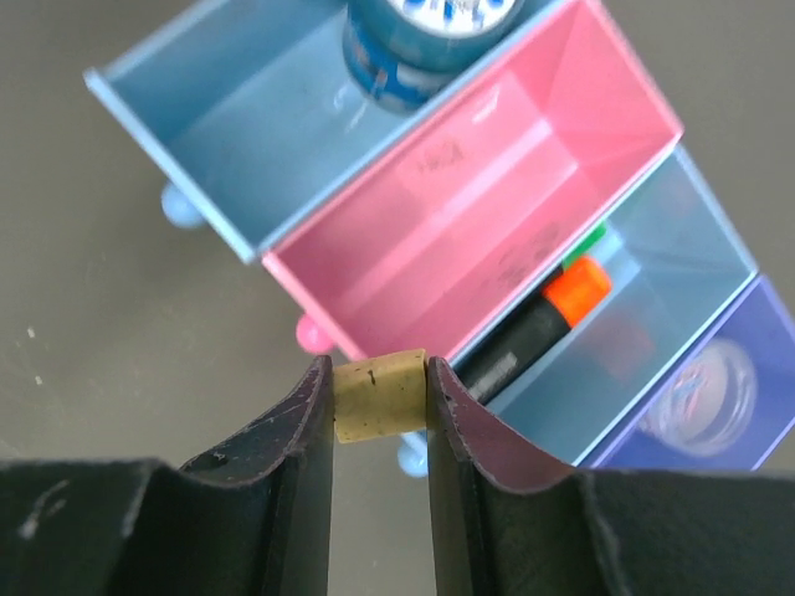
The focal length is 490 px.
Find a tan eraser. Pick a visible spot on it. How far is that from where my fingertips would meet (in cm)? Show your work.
Where the fingertips would meet: pixel (385, 368), depth ≈ 14.9 cm
Tan eraser: pixel (379, 391), depth ≈ 13.8 cm
Forward = object depth − fingertip depth = 13.8 − 14.9 = -1.1 cm
Right of the fingertips ≈ -0.1 cm
Down from the fingertips ≈ 0.5 cm
Straight-line distance = √(forward² + right² + down²) = √((-1.1)² + (-0.1)² + 0.5²) = 1.2 cm
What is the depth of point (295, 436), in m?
0.09
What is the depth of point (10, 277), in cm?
21.0
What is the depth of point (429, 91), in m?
0.21
